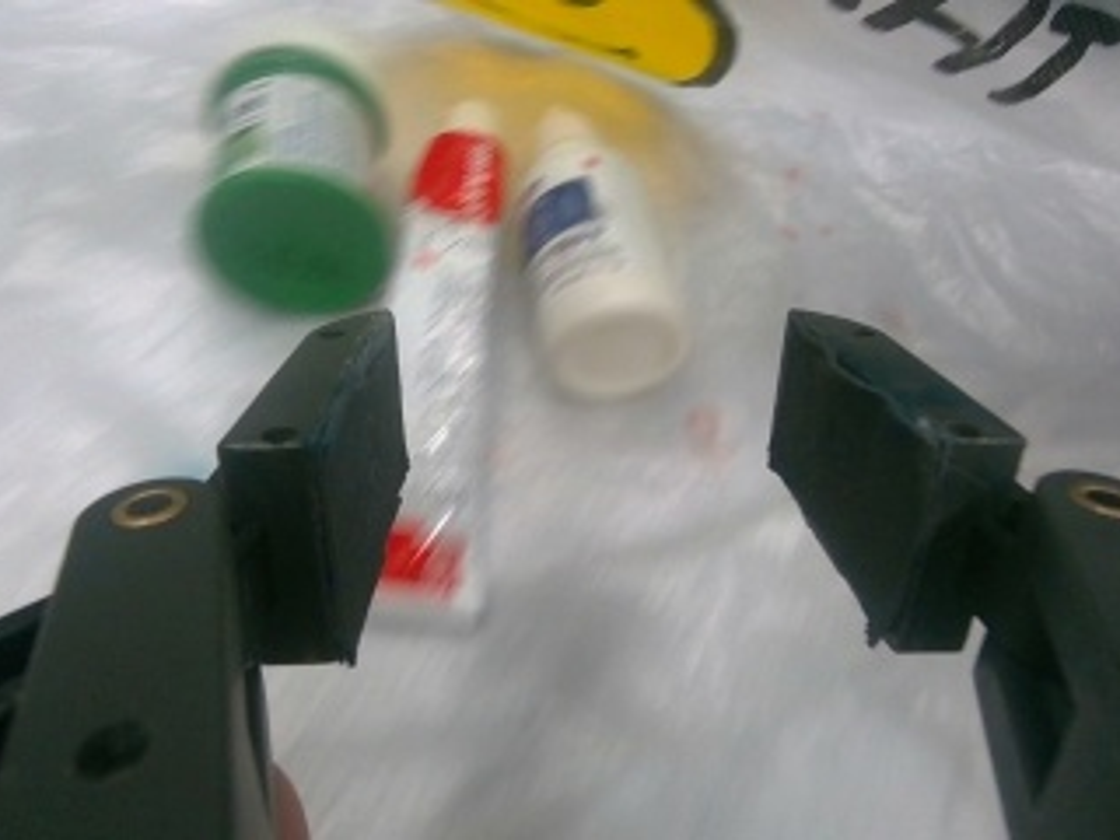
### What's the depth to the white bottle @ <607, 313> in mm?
around 165 mm

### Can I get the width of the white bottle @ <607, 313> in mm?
around 32 mm

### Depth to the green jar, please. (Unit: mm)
around 153 mm

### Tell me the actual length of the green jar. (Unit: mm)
around 57 mm

